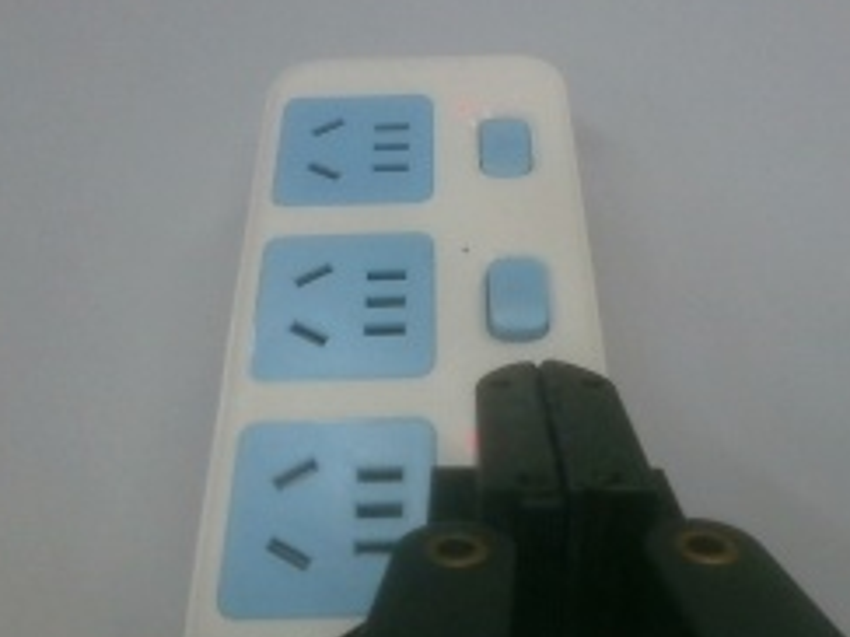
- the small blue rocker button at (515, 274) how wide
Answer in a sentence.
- A grasp on the small blue rocker button at (515, 274) requires a jaw opening of about 1.1 centimetres.
